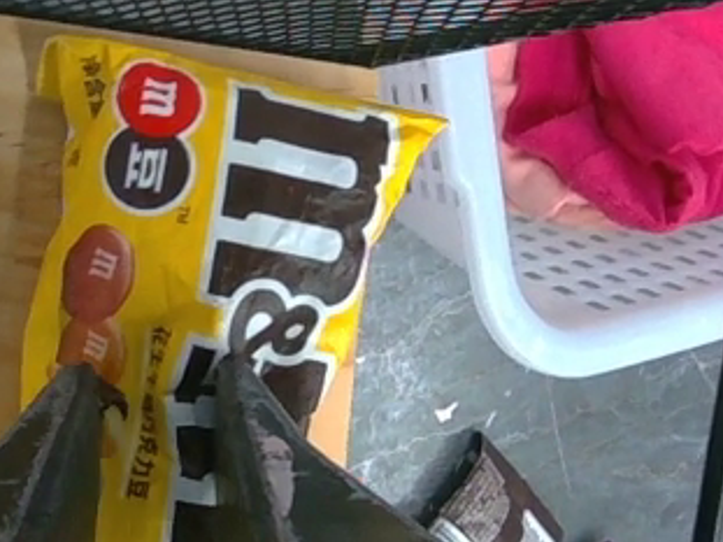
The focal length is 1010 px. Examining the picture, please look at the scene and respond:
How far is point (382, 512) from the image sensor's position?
0.092 metres

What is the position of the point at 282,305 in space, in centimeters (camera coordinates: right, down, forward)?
(-1.2, 0.5, 14.8)

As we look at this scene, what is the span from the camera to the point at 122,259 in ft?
0.468

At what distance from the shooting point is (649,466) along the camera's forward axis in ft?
1.557

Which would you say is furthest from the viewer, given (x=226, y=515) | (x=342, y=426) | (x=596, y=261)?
(x=596, y=261)

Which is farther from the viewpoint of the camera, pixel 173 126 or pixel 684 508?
pixel 684 508

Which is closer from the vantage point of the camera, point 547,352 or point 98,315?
point 98,315

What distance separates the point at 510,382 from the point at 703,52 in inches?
5.67

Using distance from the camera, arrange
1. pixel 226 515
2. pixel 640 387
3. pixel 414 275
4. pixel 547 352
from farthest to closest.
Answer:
pixel 640 387 > pixel 414 275 > pixel 547 352 > pixel 226 515

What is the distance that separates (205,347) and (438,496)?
28.6 cm

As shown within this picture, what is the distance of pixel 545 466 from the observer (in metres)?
0.442

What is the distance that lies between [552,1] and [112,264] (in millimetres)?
69

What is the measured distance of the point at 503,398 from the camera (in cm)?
42.8

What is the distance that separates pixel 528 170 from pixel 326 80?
198mm

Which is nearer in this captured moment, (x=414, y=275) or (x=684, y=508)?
(x=414, y=275)

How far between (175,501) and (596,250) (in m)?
0.247

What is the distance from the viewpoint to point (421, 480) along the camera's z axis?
1.345 ft

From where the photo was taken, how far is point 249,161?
0.476ft

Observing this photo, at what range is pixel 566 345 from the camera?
300 millimetres

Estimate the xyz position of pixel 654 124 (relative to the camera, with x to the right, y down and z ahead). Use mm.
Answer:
(95, -49, 359)

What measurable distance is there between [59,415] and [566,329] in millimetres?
210

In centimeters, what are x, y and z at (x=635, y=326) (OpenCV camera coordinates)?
(7.8, 1.6, 31.4)

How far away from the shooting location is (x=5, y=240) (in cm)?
15.2
